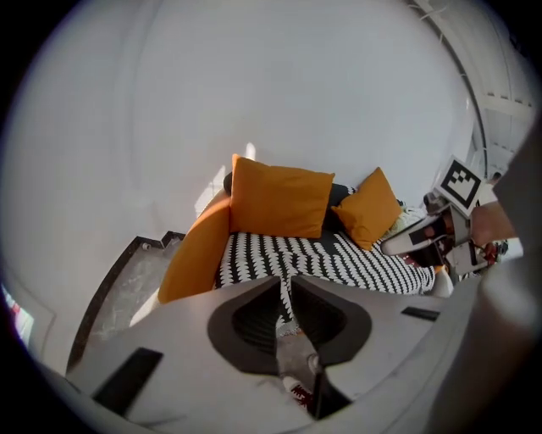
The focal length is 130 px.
Report the depth value at the spot at (281, 232). Tell me briefly.

Roughly 64.5 cm from the viewpoint.

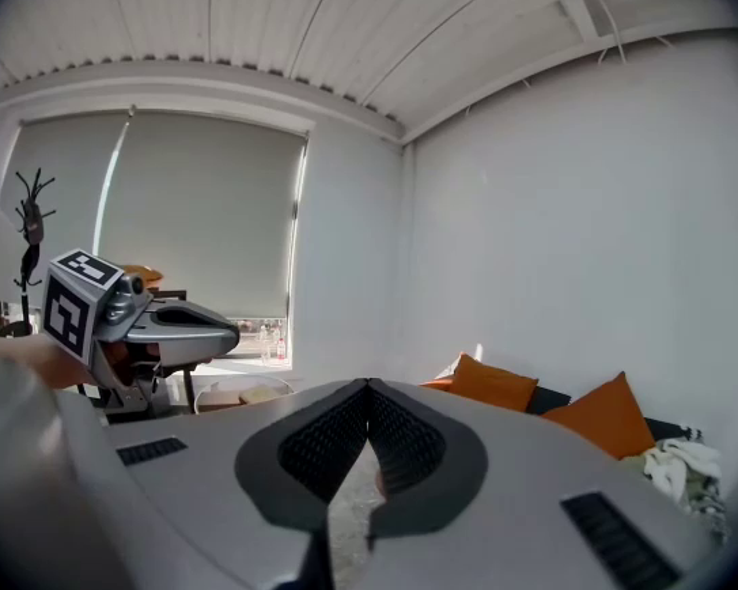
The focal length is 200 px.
Report the depth value at the spot at (475, 386). Tell me briefly.

Roughly 111.2 cm from the viewpoint.

